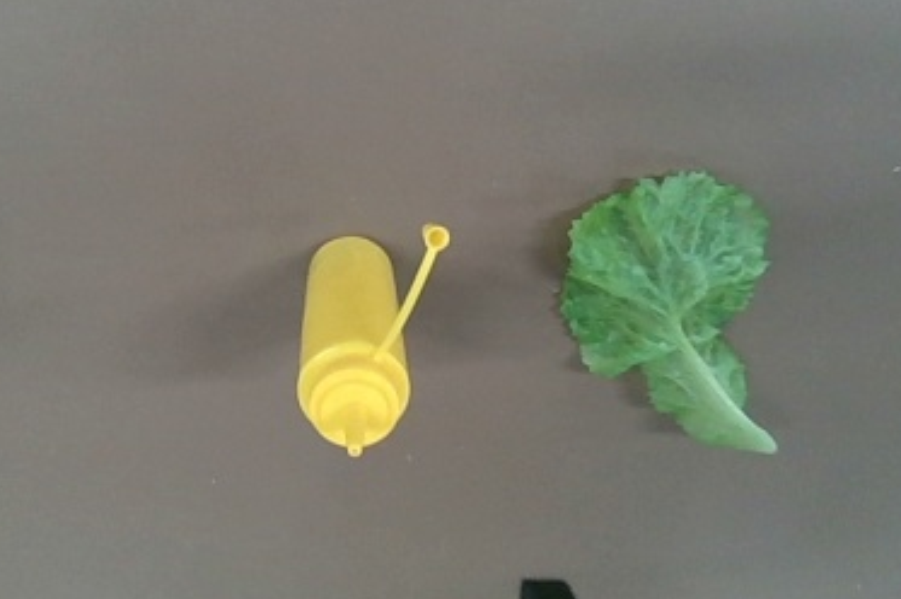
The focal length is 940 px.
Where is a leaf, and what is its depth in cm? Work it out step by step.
Position in the image: (665, 262)
Edges: (564, 316), (740, 311)
Size in pixels = sqrt((740 - 564)**2 + (316 - 311)**2) = 176 px
Real size ~ 9.6 cm
Distance from the camera = focal length * real size / size in pixels = 940 * 9.6 / 176 = 51.3 cm
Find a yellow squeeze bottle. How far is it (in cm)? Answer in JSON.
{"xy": [353, 382], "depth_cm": 38.2}
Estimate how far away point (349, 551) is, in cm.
59.3
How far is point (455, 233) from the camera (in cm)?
51.6
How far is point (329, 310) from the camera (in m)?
0.429
